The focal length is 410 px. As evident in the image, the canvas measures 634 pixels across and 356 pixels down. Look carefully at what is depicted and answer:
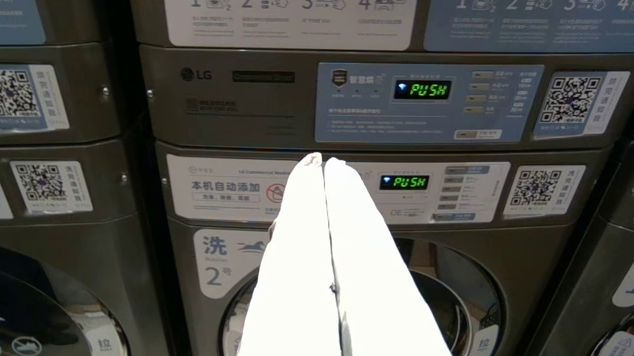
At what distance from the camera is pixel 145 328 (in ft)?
2.44

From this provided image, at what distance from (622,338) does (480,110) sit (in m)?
0.56

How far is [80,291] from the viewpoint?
0.67 meters

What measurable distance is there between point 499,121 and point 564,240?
11.10 inches

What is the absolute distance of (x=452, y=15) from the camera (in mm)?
486

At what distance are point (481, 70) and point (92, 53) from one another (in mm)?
484

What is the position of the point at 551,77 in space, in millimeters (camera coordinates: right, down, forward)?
(294, -125, 543)

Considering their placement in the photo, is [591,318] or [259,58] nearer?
[259,58]

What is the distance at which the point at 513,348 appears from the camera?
2.742 ft

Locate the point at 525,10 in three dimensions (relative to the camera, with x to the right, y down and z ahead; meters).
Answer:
(0.236, -0.190, 0.494)

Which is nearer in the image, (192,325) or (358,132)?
(358,132)

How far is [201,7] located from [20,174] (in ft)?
1.17

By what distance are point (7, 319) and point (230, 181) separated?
52.9cm

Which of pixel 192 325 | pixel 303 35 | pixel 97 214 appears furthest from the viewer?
pixel 192 325

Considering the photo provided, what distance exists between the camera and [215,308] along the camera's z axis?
0.70 metres

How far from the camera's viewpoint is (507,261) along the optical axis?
0.70m

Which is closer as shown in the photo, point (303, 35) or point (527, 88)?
point (303, 35)

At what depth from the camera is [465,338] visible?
0.79m

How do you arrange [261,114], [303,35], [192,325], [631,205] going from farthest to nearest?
[192,325]
[631,205]
[261,114]
[303,35]

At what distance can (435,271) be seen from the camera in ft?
2.29

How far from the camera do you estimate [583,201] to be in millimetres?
660

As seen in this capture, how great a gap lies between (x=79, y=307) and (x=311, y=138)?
52.3 centimetres

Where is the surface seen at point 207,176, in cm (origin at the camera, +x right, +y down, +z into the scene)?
(-15.4, -0.3, 57.3)
